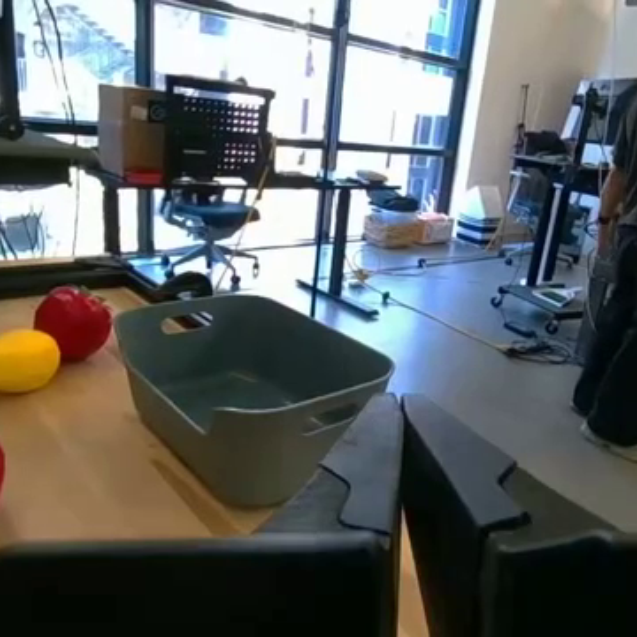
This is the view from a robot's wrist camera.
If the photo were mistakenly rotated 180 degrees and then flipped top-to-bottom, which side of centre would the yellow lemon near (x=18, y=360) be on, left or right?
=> right
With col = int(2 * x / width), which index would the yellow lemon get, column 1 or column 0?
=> column 0
